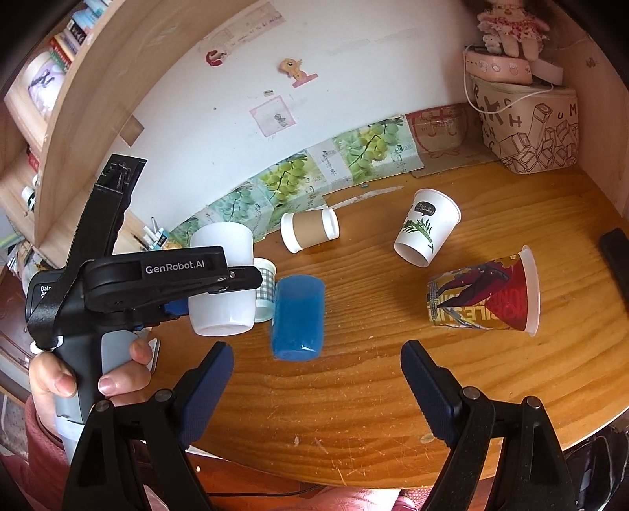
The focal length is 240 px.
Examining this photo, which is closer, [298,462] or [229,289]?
[229,289]

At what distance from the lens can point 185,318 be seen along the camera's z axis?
51.3cm

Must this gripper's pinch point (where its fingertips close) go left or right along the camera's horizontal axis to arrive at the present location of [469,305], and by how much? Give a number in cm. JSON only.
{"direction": "right", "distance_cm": 13.7}

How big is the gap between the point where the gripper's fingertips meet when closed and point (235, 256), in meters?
0.106

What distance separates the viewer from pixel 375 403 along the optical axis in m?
0.236

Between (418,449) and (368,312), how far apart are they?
181mm

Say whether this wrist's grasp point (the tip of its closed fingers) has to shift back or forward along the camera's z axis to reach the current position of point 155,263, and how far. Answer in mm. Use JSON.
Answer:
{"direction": "back", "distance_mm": 31}

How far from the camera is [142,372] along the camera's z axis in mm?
111

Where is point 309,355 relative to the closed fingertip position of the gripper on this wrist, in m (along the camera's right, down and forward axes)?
(-0.011, 0.057, 0.153)

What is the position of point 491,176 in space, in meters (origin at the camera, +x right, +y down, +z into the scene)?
(0.305, -0.178, 0.319)

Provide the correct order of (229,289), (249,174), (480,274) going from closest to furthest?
(229,289), (480,274), (249,174)

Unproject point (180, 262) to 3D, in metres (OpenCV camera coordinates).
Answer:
(-0.070, -0.008, 0.109)

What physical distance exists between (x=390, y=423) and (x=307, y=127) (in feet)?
1.647

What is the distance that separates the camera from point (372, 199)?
42.7 centimetres

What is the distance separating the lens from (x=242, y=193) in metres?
0.549

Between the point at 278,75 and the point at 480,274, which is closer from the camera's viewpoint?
the point at 480,274

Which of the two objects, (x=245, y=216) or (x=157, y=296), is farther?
(x=245, y=216)

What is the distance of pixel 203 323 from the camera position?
17.0cm

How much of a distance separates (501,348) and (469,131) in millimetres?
433

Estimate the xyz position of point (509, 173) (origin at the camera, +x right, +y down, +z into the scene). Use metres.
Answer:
(0.341, -0.187, 0.301)

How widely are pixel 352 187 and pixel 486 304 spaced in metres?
0.374

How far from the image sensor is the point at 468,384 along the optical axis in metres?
0.197

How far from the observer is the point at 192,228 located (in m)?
0.652

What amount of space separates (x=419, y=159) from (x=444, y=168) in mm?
63

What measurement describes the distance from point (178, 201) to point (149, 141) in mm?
199

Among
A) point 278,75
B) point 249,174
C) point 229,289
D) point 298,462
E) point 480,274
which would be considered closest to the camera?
point 229,289

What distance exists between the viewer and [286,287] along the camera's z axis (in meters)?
0.314
